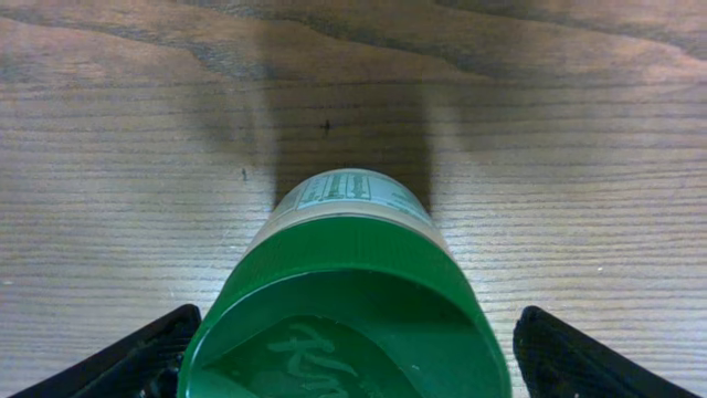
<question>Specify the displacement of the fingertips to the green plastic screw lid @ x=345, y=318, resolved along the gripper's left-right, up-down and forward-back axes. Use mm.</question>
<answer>1 left, 21 up, 18 back</answer>
